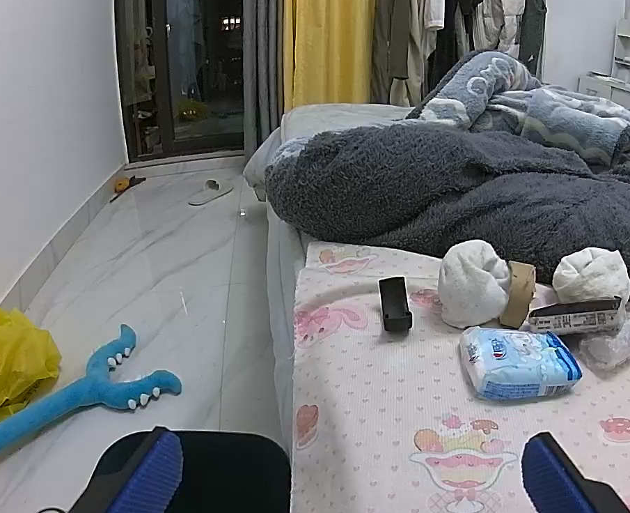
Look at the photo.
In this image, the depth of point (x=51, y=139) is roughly 4.6 feet.
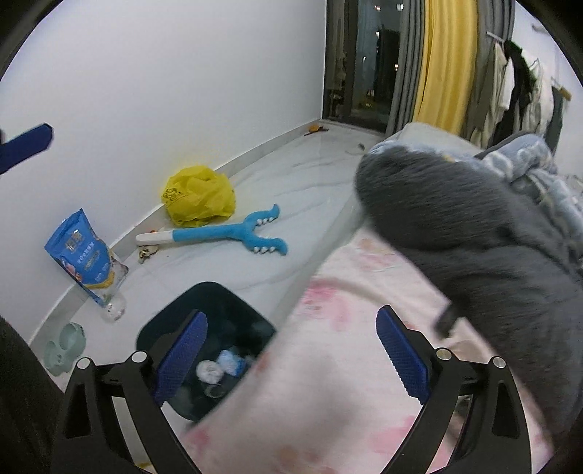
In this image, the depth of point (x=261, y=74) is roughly 3.6 feet.
